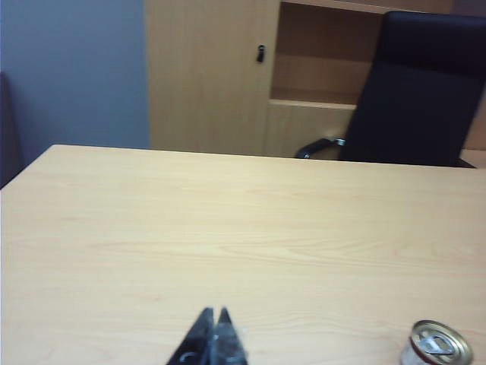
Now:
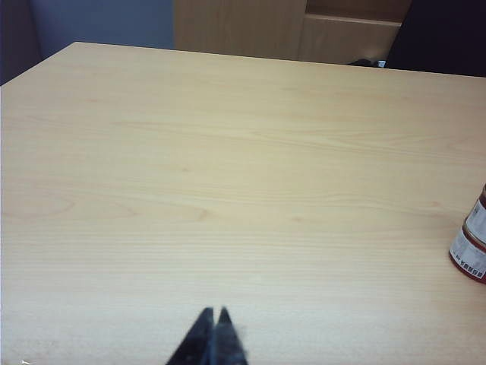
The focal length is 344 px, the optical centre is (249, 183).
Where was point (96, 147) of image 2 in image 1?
[75, 278]
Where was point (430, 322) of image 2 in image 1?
out of view
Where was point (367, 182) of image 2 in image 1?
[323, 301]
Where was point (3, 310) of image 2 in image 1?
out of view
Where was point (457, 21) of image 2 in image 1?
[403, 108]
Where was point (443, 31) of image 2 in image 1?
[392, 116]
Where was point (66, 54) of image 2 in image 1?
[46, 160]
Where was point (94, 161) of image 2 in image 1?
[73, 295]
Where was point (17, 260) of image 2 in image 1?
out of view
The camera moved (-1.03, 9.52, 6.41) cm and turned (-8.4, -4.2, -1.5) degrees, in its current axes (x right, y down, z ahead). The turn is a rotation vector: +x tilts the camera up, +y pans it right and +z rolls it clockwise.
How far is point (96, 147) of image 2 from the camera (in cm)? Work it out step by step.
In image 1: (75, 278)
Lens distortion: small
With the camera's turn undone = (75, 278) rotated by (8.4, 4.2, 1.5) degrees = (108, 219)
Parallax in y = 219 - 147 = 72 px
Pixels from centre = 219 - 183 = 36 px
Depth = (focal length · move down - pixels from centre · move ahead) / parallax = (344 · 9.52 - 36 · 6.41) / 72 = (3274.88 - 230.76) / 72 = 3044.12 / 72 = 42.3 cm
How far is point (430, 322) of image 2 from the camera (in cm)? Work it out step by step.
In image 1: out of view, so can't triangulate
Estimated depth ≈ 26.2 cm
